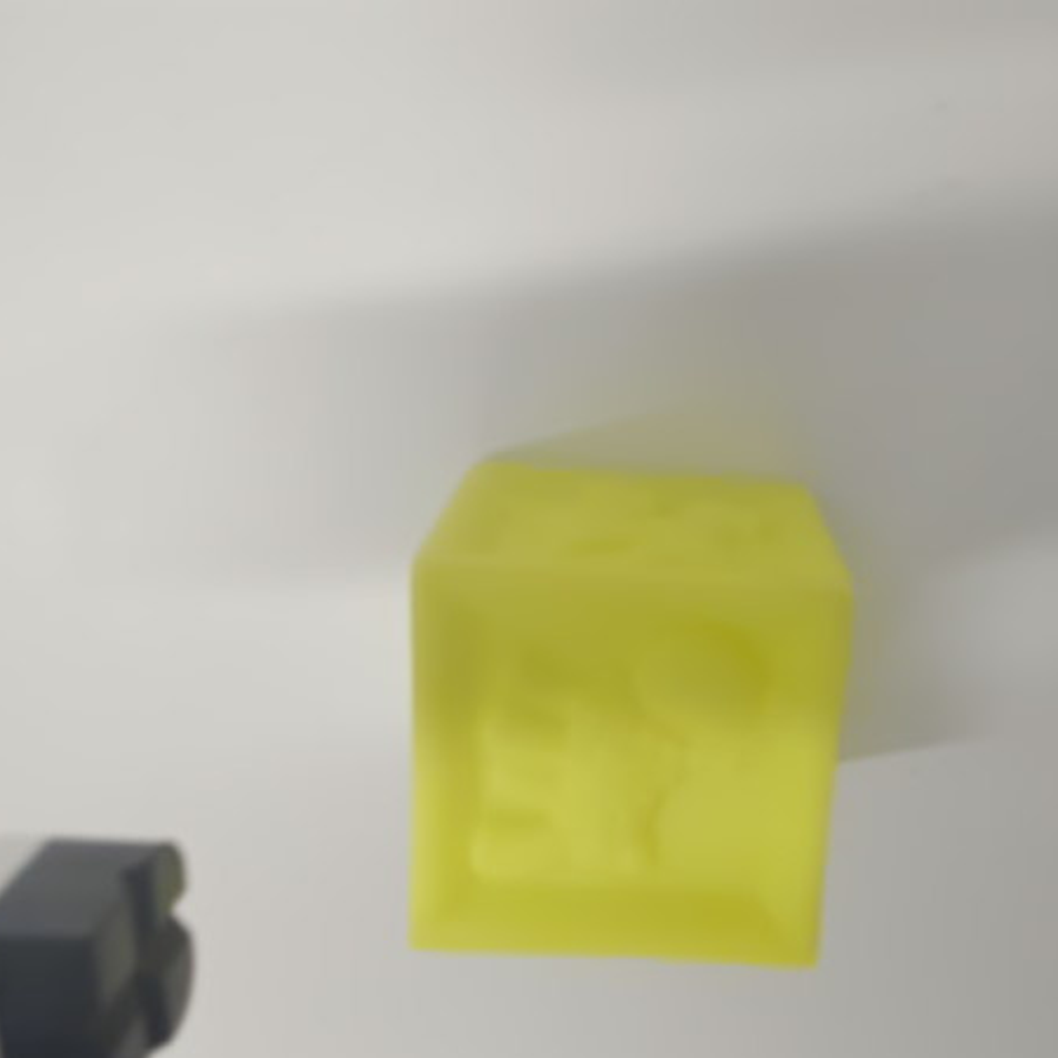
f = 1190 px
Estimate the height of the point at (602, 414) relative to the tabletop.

Roughly 0.0 inches.

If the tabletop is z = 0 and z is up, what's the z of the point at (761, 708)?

Roughly 1.9 inches.

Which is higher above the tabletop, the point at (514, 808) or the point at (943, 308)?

The point at (514, 808).

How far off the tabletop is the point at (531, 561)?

Roughly 1.8 inches.

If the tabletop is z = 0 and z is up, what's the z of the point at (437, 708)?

Roughly 2.0 inches.

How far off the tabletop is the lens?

Roughly 7.4 inches.

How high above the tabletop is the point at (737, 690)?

Roughly 1.9 inches.

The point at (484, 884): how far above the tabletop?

Roughly 2.0 inches.

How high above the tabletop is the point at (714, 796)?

Roughly 1.9 inches.

